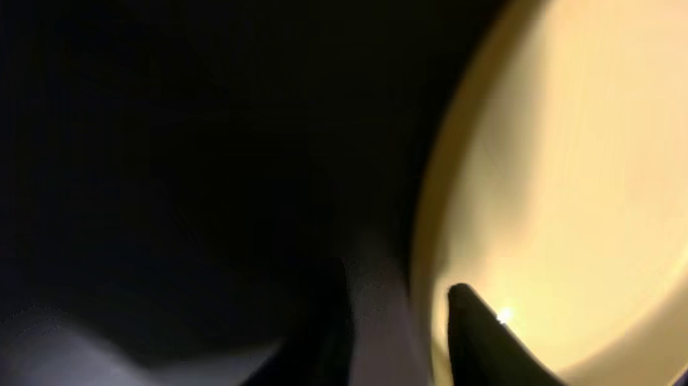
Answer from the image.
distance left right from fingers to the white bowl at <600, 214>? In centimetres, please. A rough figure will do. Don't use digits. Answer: right seven centimetres
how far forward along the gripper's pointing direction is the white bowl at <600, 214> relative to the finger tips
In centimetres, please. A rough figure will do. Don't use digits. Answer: four centimetres
